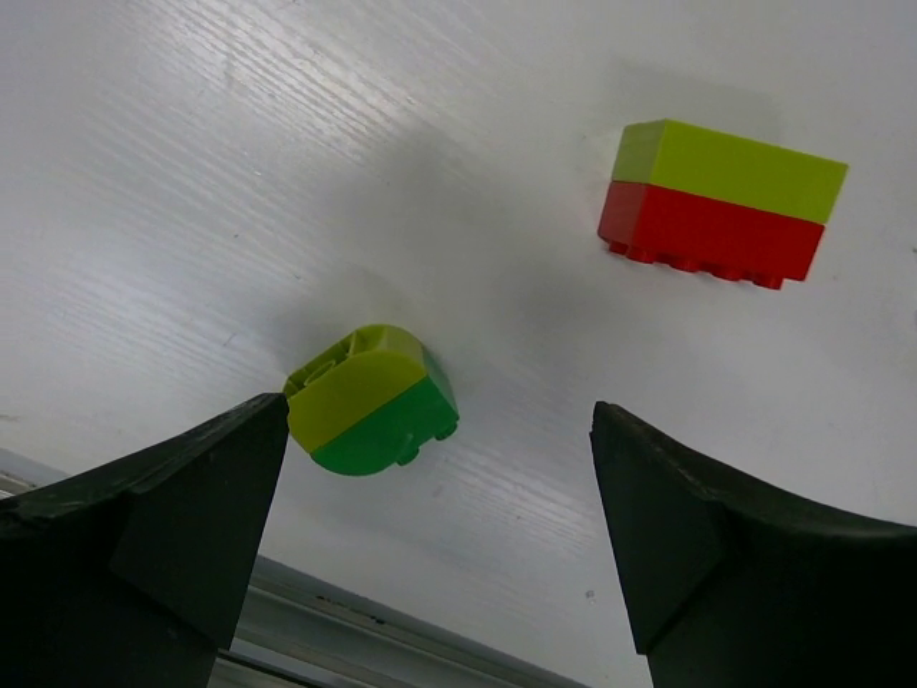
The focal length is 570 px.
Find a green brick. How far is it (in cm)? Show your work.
Location: (669, 154)
Edges: (621, 145), (838, 191)
Span in the image = sqrt((838 - 621)^2 + (191 - 145)^2) = 222 px
True span ≈ 6.9 cm
Depth = focal length * true span / span in the image = 570 * 6.9 / 222 = 17.7 cm
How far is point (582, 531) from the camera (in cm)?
24.1
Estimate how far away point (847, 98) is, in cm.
19.9
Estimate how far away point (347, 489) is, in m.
0.222
